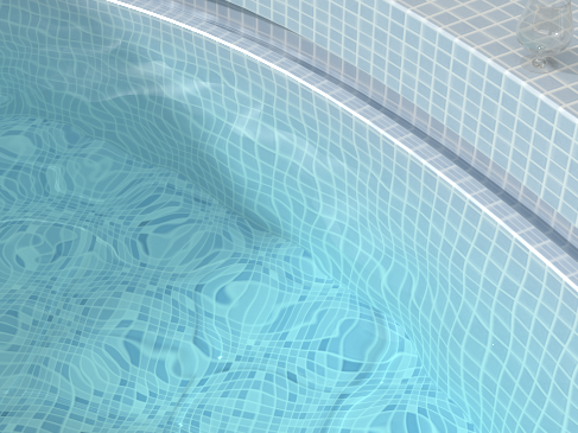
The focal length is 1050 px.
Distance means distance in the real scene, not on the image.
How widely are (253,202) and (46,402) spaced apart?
652 mm

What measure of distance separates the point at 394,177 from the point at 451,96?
23 centimetres

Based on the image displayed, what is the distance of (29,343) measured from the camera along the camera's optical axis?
6.23 feet

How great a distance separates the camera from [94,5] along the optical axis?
2901 mm

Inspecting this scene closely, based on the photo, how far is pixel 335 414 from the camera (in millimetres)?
1785

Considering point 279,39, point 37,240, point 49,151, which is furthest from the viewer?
point 279,39

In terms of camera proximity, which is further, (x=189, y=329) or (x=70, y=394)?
(x=189, y=329)

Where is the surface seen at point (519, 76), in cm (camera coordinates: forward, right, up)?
(198, 42, 26)

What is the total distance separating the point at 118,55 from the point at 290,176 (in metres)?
0.68

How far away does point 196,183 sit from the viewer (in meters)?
2.27

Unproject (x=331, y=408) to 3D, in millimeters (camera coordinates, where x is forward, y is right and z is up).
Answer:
(1795, 71, -324)

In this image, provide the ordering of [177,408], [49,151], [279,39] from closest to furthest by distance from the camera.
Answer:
[177,408] < [49,151] < [279,39]

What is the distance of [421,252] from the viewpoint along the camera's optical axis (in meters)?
2.11

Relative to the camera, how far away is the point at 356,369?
6.12ft

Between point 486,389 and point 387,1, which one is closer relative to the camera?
point 486,389

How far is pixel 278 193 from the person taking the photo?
2247 mm

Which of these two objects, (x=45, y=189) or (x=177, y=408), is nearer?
(x=177, y=408)

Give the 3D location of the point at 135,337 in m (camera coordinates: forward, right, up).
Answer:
(1.91, -0.28, -0.22)

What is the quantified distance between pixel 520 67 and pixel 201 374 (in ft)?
2.70

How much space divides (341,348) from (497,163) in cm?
51

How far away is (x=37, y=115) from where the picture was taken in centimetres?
247

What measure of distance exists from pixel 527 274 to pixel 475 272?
0.32 ft

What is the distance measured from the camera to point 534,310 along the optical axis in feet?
6.51
